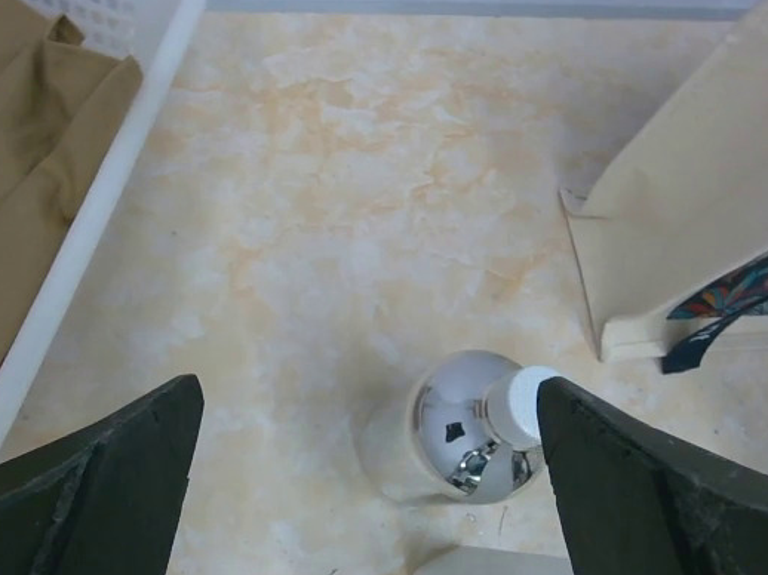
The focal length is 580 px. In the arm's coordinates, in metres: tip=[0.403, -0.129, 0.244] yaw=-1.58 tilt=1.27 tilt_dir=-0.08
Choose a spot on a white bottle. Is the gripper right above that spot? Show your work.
White bottle: at (455, 439)
Spot straight below the gripper: (295, 485)
Gap right in the image ~ 0.061 m
Gap up in the image ~ 0.010 m
Image right, in the arm's axes = (cos(yaw), sin(yaw)) = (cos(-1.58), sin(-1.58)) = (-0.009, -1.000)
Image up, in the arm's axes = (-sin(yaw), cos(yaw)) = (1.000, -0.009)
Move = gap right * image right + gap up * image up = 0.061 * (-0.009, -1.000) + 0.010 * (1.000, -0.009) = (0.009, -0.061) m
Goal = tip + move = (0.403, -0.129) + (0.009, -0.061) = (0.412, -0.190) m
Length of the move = sqrt(0.009**2 + (-0.061)**2) = 0.062 m
Lined up (within 0.02 m)? 0.062 >= 0.02, so no
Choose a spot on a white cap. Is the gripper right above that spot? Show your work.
White cap: at (512, 394)
Spot straight below the gripper: (295, 485)
Gap right in the image ~ 0.068 m
Gap up in the image ~ 0.019 m
Image right, in the arm's axes = (cos(yaw), sin(yaw)) = (cos(-1.58), sin(-1.58)) = (-0.009, -1.000)
Image up, in the arm's axes = (-sin(yaw), cos(yaw)) = (1.000, -0.009)
Move = gap right * image right + gap up * image up = 0.068 * (-0.009, -1.000) + 0.019 * (1.000, -0.009) = (0.018, -0.068) m
Goal = tip + move = (0.403, -0.129) + (0.018, -0.068) = (0.421, -0.197) m
Length of the move = sqrt(0.018**2 + (-0.068)**2) = 0.070 m
Lined up (within 0.02 m)? 0.070 >= 0.02, so no
